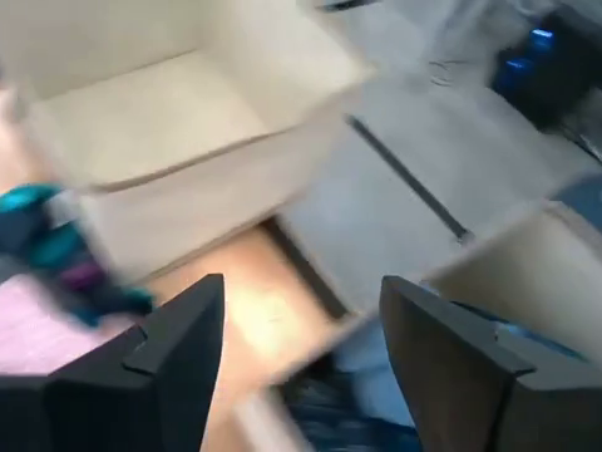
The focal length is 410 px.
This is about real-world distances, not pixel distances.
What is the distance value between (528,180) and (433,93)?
2.188 feet

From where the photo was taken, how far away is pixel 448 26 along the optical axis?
104.62 inches

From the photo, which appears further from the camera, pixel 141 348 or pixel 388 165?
pixel 388 165

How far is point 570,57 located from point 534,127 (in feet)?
1.321

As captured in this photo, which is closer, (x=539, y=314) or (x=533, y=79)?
(x=539, y=314)

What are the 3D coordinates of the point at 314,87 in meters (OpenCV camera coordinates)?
(0.013, -0.150, 0.442)

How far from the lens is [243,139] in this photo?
1.004ft

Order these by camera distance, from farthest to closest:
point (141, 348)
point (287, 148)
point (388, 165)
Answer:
point (388, 165), point (287, 148), point (141, 348)

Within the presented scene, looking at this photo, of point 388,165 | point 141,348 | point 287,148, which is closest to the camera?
point 141,348

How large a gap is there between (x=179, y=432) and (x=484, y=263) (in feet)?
1.318

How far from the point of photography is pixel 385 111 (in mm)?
2082

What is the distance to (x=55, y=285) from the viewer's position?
37.8 cm

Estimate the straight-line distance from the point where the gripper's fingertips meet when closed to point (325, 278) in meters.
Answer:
0.394

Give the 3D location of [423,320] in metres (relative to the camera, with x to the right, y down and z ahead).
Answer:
(0.025, 0.019, 0.085)

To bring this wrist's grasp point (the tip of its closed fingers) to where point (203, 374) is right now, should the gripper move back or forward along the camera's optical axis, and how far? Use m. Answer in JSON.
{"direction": "back", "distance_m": 0.029}

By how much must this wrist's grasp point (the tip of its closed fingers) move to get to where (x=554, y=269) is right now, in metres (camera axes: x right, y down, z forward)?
(0.214, 0.018, 0.252)

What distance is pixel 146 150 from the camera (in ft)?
1.594

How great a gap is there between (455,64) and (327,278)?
2.411 meters

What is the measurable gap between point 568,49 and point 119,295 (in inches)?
98.21

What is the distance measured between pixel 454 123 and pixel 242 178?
2.076 meters

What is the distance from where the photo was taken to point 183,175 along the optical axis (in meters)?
0.298

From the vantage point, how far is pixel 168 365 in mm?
60

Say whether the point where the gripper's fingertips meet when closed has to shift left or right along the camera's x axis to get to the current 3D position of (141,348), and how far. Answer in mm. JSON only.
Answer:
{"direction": "left", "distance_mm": 27}

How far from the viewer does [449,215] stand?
184.8 cm

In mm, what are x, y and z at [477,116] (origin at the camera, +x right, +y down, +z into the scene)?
(955, -599, 2290)

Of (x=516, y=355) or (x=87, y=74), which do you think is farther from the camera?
(x=87, y=74)

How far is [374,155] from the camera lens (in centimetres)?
190.4
